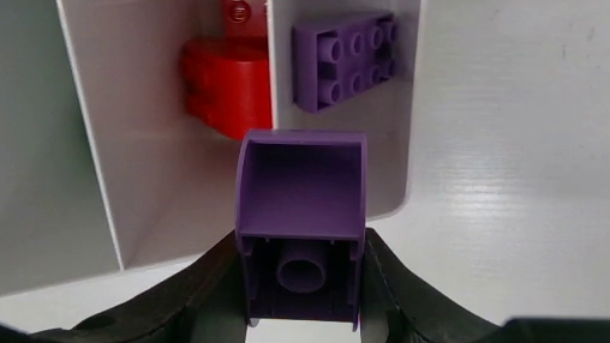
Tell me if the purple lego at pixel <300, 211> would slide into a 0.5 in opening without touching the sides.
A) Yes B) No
B) No

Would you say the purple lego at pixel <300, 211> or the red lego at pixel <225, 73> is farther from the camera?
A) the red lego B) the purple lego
A) the red lego

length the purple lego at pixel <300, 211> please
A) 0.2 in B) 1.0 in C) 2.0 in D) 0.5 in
C) 2.0 in

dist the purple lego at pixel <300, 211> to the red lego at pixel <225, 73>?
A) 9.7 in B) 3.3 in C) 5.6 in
B) 3.3 in

